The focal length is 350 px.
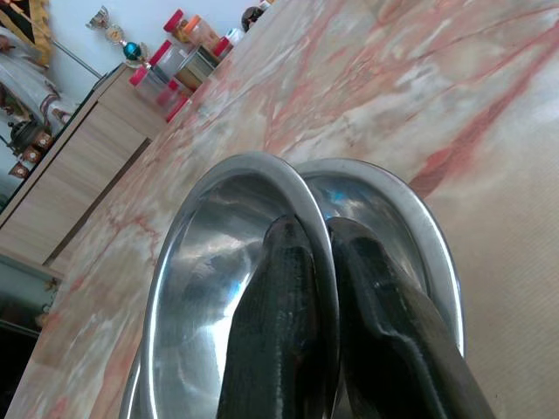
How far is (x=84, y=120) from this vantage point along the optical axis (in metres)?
0.963

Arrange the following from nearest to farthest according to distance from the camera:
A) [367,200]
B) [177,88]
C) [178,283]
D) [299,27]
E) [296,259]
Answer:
[296,259] < [367,200] < [178,283] < [299,27] < [177,88]

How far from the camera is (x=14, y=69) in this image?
1196mm

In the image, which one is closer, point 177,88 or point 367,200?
point 367,200

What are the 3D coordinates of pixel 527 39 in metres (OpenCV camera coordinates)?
(0.135, -0.090, 0.192)

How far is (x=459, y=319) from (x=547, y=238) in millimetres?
57

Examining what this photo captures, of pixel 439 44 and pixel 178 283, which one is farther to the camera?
pixel 439 44

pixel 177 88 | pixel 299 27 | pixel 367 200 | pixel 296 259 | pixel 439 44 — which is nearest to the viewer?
pixel 296 259

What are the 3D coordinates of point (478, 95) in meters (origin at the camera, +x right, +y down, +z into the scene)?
(0.110, -0.060, 0.194)

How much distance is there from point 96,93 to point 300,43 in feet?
2.299

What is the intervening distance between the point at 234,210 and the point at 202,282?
0.040 m

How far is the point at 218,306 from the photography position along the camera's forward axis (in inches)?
6.17

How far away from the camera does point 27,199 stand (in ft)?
3.394

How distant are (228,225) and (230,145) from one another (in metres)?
0.304

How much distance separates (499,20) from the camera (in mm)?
218

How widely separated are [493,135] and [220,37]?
134.5 centimetres

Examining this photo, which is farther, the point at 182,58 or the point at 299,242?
the point at 182,58

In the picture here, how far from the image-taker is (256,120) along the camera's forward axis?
1.399ft

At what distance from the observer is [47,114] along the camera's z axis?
1.220 meters

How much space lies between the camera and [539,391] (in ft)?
0.344

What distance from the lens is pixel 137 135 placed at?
1012mm

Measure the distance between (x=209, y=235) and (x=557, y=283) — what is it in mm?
131

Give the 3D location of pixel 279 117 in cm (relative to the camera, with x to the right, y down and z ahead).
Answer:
(0.1, -9.2, 37.6)
